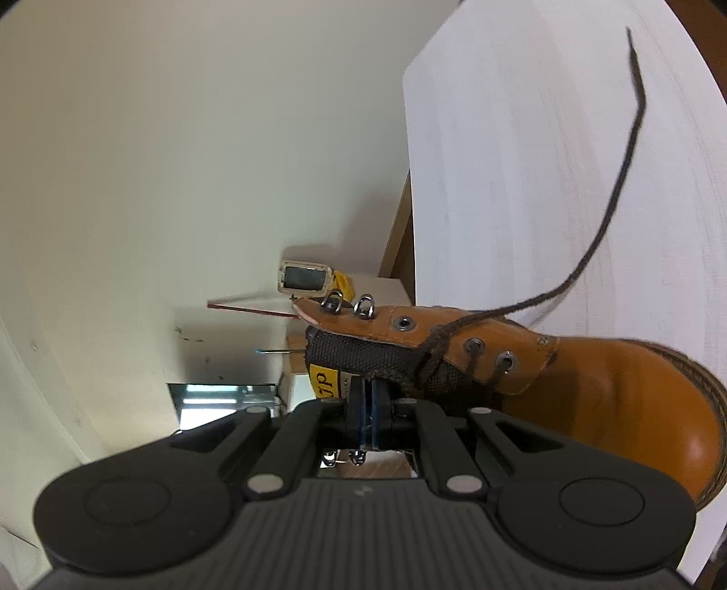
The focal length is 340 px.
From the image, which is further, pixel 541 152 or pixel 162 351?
pixel 162 351

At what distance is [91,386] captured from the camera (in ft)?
6.337

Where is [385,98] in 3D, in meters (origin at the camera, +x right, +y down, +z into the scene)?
(0.107, -1.014, 1.381)

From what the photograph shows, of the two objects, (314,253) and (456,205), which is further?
(314,253)

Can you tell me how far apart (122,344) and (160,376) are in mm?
392

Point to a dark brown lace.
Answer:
[618, 195]

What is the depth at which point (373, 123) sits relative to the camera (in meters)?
1.452

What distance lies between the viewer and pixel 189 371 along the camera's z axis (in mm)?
2113

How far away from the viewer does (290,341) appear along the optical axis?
6.850 feet

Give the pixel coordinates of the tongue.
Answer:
(363, 359)

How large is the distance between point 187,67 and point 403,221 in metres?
1.397

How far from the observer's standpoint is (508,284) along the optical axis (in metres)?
0.306

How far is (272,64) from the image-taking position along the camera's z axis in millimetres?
1141

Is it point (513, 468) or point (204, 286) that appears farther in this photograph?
point (204, 286)

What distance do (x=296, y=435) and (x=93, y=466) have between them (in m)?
0.052

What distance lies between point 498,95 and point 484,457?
362 millimetres

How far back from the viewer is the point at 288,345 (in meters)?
2.091

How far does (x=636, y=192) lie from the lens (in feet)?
0.555

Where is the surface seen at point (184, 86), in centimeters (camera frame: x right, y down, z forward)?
(-78.1, -97.6, 107.7)
